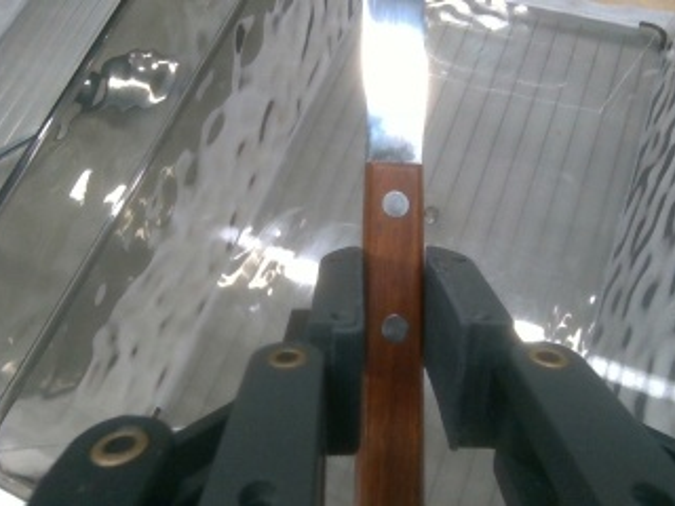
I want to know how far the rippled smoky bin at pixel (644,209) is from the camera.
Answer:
16.7 centimeters
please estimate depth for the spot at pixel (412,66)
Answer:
8.7 centimeters
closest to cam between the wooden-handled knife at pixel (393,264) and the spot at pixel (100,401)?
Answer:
the wooden-handled knife at pixel (393,264)
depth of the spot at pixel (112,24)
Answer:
15.7 centimeters
